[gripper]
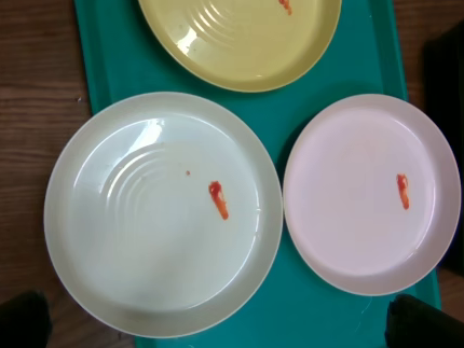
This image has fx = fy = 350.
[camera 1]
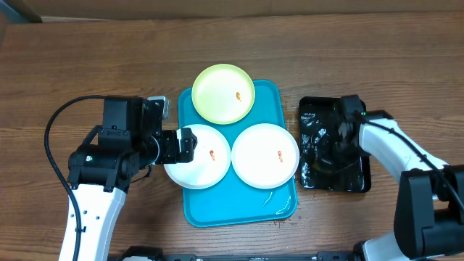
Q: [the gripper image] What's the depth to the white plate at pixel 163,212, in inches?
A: It's 11.1 inches away.
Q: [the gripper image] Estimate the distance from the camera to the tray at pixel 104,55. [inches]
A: It's roughly 11.1 inches from the lens.
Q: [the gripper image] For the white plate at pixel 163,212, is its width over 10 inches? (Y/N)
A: N
